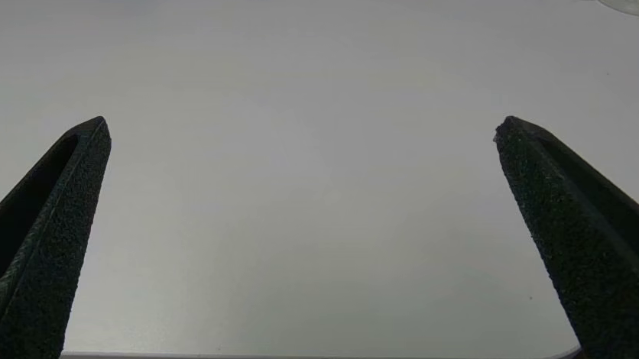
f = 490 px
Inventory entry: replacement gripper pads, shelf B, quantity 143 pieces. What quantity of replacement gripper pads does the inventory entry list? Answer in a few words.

143 pieces

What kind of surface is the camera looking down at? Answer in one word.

Table

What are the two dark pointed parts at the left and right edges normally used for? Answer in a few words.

Gripping and picking up objects

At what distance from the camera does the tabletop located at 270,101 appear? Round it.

About 0.34 meters.

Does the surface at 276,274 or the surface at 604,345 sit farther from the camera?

The surface at 276,274 is deeper.

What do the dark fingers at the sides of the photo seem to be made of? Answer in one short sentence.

They seem to be made of black plastic or rubber with a rough texture.

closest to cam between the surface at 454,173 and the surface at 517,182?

The surface at 517,182 is in front.

